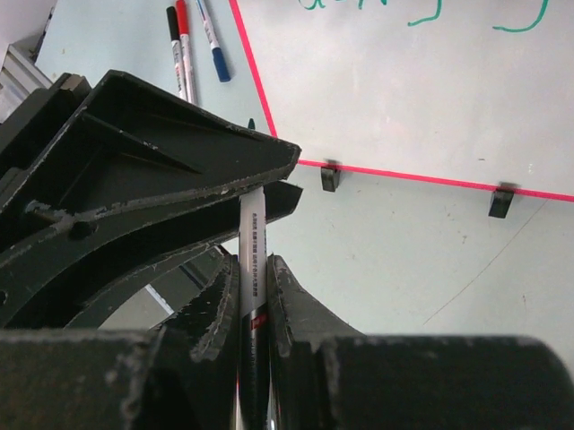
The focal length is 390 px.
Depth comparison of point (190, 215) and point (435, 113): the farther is point (435, 113).
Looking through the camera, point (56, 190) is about one hundred twenty-nine millimetres away.
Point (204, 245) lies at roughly one hundred sixty-one millimetres from the camera.
